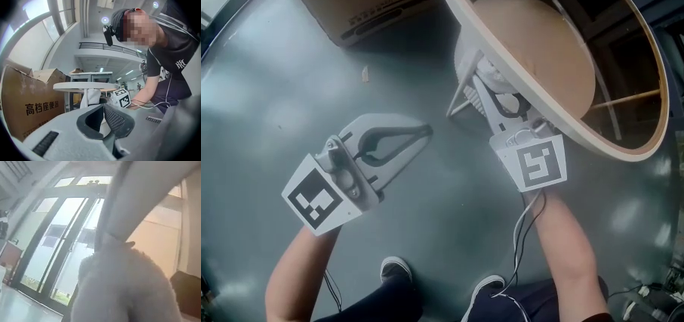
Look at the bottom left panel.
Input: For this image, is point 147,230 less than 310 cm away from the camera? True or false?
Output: true
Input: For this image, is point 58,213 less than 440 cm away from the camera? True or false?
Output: true
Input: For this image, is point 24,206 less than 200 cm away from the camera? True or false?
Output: false
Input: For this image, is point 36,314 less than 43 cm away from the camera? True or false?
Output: false
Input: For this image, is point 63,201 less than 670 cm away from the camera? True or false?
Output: true
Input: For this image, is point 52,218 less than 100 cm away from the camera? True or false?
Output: false
